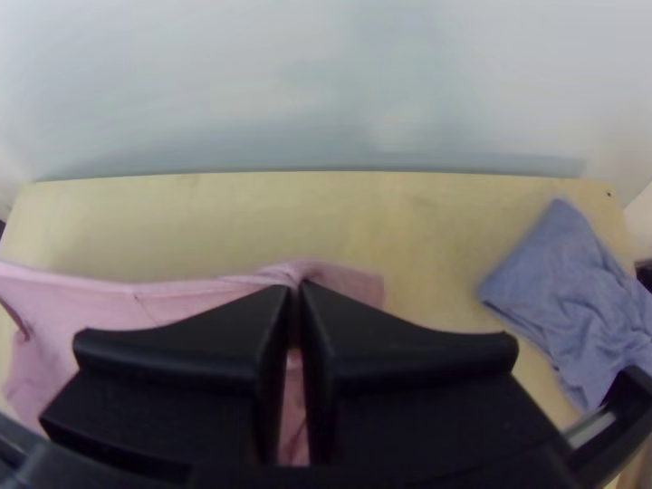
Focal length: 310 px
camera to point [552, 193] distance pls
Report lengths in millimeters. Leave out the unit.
309

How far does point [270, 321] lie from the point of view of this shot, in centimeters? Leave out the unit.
6.4

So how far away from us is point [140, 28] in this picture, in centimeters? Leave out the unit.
21.9

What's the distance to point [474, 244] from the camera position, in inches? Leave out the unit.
12.1

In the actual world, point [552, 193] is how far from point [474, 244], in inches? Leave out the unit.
5.5

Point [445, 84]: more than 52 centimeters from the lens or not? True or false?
false

